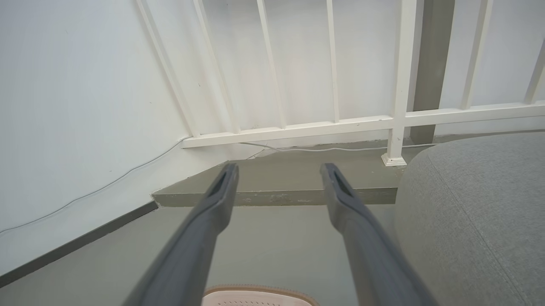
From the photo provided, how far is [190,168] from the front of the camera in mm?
969

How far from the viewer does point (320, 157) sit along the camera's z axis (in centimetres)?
89.4

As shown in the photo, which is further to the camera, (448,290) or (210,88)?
(210,88)

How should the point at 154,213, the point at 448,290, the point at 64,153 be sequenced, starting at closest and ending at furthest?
the point at 448,290, the point at 64,153, the point at 154,213

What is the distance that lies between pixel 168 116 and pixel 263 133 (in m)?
0.398

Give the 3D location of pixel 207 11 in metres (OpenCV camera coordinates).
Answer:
(-0.254, -0.550, 0.791)

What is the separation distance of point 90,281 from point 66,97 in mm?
612

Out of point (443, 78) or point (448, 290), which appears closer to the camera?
point (448, 290)

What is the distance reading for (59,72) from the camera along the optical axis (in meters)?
0.619

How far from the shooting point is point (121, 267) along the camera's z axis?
26.98 inches

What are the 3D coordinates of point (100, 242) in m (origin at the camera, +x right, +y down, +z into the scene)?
(-0.697, 0.360, 0.815)

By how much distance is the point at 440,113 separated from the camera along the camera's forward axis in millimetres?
639

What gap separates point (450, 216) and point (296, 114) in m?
0.782

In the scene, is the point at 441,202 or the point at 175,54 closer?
the point at 441,202

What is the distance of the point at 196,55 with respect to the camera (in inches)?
32.47

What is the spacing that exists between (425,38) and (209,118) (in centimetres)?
90.1

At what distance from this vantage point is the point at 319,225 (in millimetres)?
674

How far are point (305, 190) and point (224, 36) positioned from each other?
27.77 inches

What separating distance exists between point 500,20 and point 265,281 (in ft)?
3.561

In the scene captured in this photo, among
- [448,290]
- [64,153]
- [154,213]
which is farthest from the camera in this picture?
[154,213]

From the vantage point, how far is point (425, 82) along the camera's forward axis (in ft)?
2.557

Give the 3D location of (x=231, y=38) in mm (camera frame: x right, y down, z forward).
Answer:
(-175, -490, 876)

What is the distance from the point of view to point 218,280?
58.4cm
